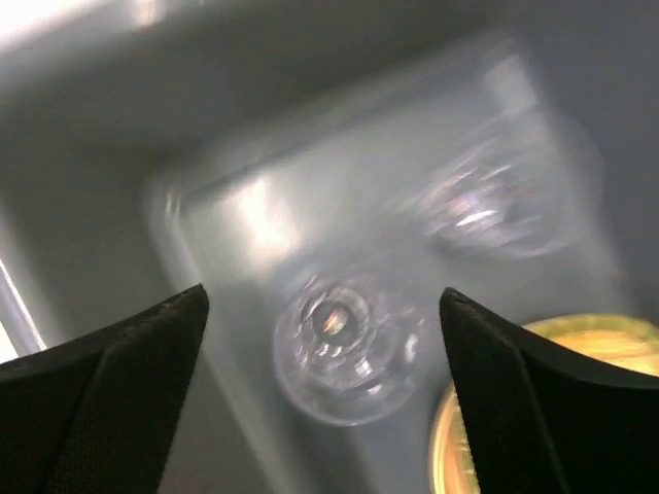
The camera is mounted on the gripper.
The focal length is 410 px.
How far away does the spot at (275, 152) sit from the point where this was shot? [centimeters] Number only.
30.3
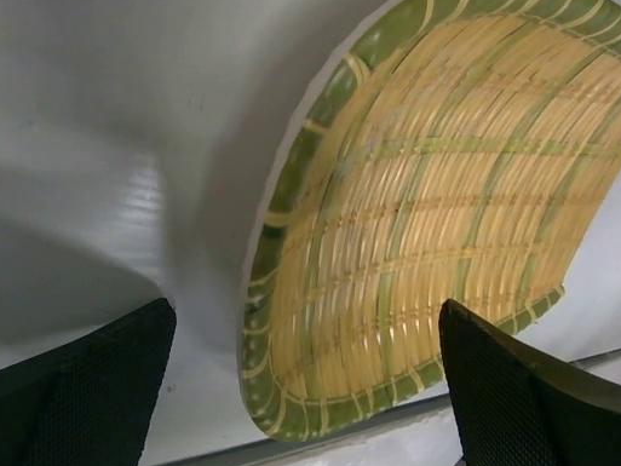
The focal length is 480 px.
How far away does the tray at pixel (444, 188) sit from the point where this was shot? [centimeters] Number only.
18.6
